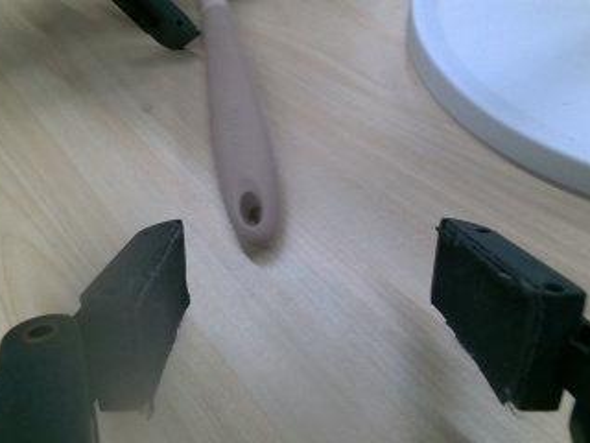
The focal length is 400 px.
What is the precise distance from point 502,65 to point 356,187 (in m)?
0.077

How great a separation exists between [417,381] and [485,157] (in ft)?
0.280

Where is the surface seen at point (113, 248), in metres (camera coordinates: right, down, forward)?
(-0.068, 0.010, 0.145)

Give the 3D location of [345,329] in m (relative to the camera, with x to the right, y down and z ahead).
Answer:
(0.015, 0.033, 0.122)

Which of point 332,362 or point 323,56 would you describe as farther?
point 323,56

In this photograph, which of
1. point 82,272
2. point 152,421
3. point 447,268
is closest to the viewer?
point 447,268

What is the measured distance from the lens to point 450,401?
0.359ft

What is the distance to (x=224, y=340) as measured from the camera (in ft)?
0.405

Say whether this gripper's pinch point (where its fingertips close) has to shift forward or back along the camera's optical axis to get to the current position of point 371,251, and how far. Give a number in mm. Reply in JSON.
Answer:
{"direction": "forward", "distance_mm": 22}

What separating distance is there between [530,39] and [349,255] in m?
0.120

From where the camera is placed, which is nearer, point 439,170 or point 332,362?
point 332,362

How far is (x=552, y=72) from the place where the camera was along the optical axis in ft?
0.513

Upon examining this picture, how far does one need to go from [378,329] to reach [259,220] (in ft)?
0.171

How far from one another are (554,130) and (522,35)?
0.174ft

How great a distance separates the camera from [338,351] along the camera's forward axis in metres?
0.119

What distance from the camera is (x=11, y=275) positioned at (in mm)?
143

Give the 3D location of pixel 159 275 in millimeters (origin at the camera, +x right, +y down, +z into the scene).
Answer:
(-27, 11, 77)

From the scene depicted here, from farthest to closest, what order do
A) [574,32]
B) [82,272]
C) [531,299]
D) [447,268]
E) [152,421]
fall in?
[574,32] > [82,272] > [152,421] > [447,268] > [531,299]

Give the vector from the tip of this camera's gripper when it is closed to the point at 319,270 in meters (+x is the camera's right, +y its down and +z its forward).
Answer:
(0.005, 0.008, 0.020)

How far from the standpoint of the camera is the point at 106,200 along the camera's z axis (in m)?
0.157

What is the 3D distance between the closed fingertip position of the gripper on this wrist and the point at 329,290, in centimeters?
2.3

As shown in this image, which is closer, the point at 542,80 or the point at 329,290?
the point at 329,290

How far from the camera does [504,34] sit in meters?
0.171

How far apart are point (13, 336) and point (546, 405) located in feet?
0.295

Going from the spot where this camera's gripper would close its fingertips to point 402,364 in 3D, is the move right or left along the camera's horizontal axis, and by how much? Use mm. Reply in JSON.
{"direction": "right", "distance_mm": 28}

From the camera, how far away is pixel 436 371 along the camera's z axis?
114mm

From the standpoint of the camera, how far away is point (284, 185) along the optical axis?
0.153 m
